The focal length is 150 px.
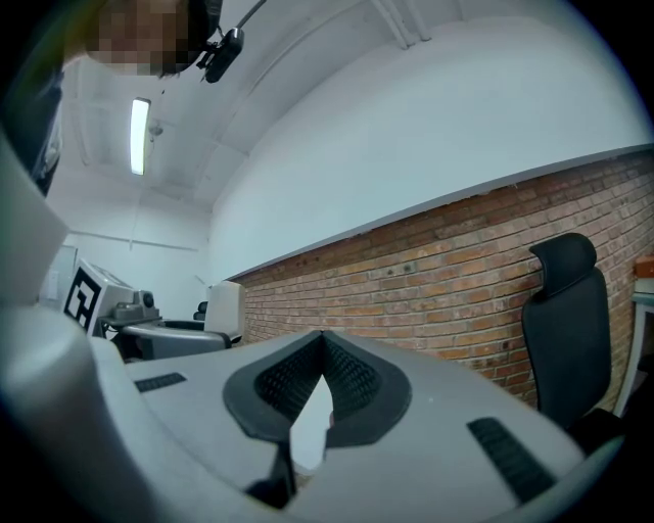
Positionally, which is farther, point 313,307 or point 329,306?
point 313,307

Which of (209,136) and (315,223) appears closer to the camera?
(315,223)

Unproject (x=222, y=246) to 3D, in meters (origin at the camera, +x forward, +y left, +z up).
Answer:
(1.919, 1.470, 0.169)

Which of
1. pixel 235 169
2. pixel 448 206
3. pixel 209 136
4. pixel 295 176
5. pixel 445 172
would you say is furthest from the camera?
pixel 235 169

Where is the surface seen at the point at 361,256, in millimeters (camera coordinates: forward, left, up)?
(820, -183, 10)

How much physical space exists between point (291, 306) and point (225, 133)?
2.24 m

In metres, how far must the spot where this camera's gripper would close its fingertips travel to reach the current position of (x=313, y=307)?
0.93

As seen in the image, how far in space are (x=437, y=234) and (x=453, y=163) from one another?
30.3cm

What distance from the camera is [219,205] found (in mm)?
2380

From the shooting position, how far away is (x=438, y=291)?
57.2cm

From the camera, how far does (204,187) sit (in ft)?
7.24

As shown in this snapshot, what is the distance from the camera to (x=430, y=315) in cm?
58.0

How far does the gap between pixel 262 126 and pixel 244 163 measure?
0.59 metres

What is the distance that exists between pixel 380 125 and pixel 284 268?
1.16 metres

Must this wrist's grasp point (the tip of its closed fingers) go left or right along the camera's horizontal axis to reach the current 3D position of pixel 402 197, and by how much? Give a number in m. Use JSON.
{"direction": "right", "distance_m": 0.315}

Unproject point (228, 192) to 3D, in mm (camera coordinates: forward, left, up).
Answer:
(2103, 1571, 1053)

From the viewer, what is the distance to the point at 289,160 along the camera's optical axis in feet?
3.65

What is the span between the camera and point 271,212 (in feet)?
3.84

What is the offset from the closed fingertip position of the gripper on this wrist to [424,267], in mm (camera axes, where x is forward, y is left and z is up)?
(515, -440, 16)

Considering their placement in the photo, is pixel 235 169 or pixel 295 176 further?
pixel 235 169

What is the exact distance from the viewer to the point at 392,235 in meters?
0.72

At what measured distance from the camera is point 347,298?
841 mm

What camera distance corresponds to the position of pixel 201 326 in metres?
0.16

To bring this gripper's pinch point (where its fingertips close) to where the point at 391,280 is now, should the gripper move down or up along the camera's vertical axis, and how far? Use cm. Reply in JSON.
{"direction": "down", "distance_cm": 5.1}

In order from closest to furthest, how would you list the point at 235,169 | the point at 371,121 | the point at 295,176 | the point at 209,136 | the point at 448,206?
the point at 448,206 < the point at 371,121 < the point at 295,176 < the point at 209,136 < the point at 235,169

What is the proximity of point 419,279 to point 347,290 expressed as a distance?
37.9 cm

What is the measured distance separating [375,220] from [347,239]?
0.26 metres
